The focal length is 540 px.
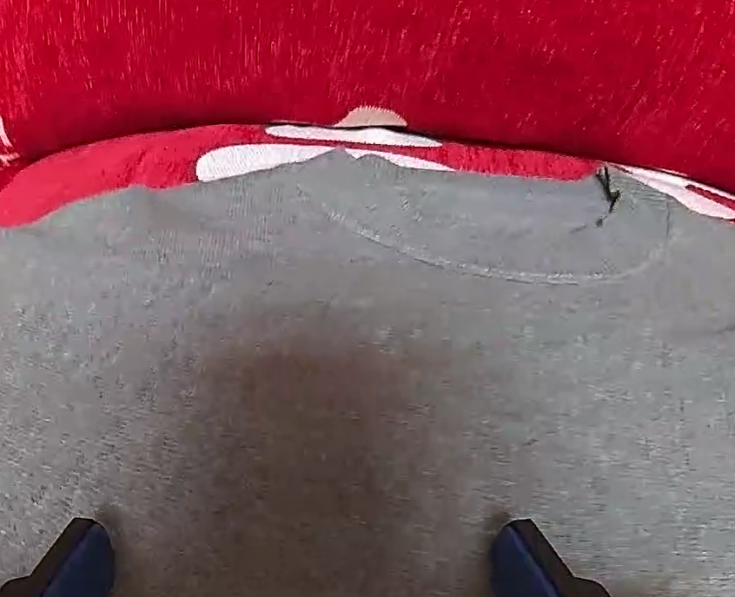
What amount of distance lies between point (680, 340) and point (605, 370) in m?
0.042

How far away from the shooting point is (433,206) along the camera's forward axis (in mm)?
226

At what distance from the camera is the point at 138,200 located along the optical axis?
211mm

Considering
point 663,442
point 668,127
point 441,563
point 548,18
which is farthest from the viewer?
point 668,127

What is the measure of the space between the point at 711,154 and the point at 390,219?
21.8cm

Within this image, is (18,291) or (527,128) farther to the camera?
(527,128)

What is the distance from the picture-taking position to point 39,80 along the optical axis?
0.842ft

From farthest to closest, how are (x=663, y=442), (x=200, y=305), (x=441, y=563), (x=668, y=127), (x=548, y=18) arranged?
(x=668, y=127)
(x=548, y=18)
(x=200, y=305)
(x=663, y=442)
(x=441, y=563)

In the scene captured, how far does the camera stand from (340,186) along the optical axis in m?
0.230

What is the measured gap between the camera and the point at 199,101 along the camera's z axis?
27.7 centimetres

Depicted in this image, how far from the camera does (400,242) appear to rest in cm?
20.2

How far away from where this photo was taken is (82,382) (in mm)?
133

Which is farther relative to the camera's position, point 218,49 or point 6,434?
point 218,49

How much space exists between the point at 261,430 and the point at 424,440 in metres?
0.042

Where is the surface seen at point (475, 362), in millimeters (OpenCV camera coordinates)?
(33, 19, 159)

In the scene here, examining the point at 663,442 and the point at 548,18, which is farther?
the point at 548,18

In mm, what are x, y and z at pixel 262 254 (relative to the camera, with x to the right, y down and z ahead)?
(-37, -16, 190)

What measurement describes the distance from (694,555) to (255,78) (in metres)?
0.279

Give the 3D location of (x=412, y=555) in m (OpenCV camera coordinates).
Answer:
(0.011, 0.057, 0.110)

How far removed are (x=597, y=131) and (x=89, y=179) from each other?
0.280 metres

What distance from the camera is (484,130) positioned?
284mm

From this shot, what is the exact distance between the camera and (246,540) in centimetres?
10.7

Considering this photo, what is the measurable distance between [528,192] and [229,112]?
167 millimetres
